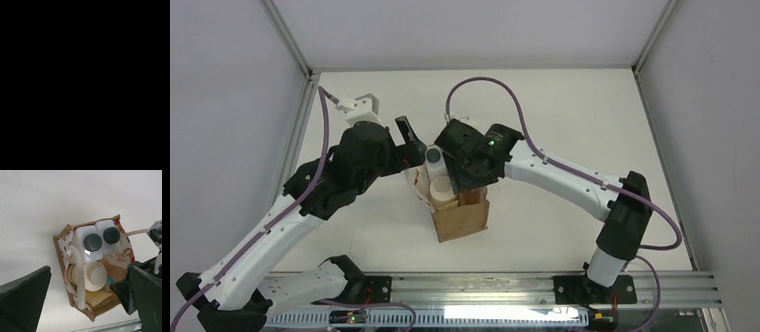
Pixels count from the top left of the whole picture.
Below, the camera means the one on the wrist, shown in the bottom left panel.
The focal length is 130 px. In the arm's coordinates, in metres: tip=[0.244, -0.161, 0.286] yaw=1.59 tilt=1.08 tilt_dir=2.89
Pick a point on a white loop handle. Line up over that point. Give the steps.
White loop handle: at (80, 281)
Going straight down, the gripper lands at: (80, 268)
Error right in the image ≈ 0.000 m
Error up in the image ≈ -0.017 m
Image right, in the arm's axes = (cos(yaw), sin(yaw)) = (cos(1.59), sin(1.59)) = (-0.019, 1.000)
Image up, in the arm's axes = (-sin(yaw), cos(yaw)) = (-1.000, -0.019)
Move = error right · image right + error up · image up = 0.000 · (-0.019, 1.000) + (-0.017) · (-1.000, -0.019) = (0.017, 0.000) m
Goal = tip + move = (0.244, -0.161) + (0.017, 0.000) = (0.261, -0.161) m
Distance to move = √(0.017² + 0.000²) = 0.017 m
Lined up already (within 0.02 m)? 0.017 < 0.02, so yes
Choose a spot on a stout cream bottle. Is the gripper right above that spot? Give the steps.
Stout cream bottle: at (95, 276)
Going straight down, the gripper lands at: (80, 268)
Error right in the image ≈ 0.067 m
Error up in the image ≈ -0.014 m
Image right, in the arm's axes = (cos(yaw), sin(yaw)) = (cos(1.59), sin(1.59)) = (-0.019, 1.000)
Image up, in the arm's axes = (-sin(yaw), cos(yaw)) = (-1.000, -0.019)
Move = error right · image right + error up · image up = 0.067 · (-0.019, 1.000) + (-0.014) · (-1.000, -0.019) = (0.013, 0.067) m
Goal = tip + move = (0.244, -0.161) + (0.013, 0.067) = (0.257, -0.094) m
Distance to move = √(0.013² + 0.067²) = 0.068 m
Lined up (within 0.02 m)? 0.068 ≥ 0.02, so no
